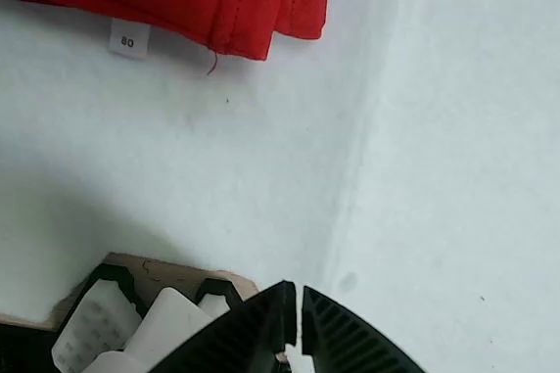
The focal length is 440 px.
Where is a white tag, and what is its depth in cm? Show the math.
Position in the image: (128, 34)
Edge pixels: (110, 36), (147, 41)
Size in the image = √((147 − 110)² + (41 − 36)²) = 37 px
Physical size ≈ 1.5 cm
Distance from the camera = focal length × physical size ÷ size in the image = 440 × 1.5 ÷ 37 = 17.8 cm
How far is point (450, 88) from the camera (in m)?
0.175
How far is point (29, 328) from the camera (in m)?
0.248
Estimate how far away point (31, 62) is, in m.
0.180
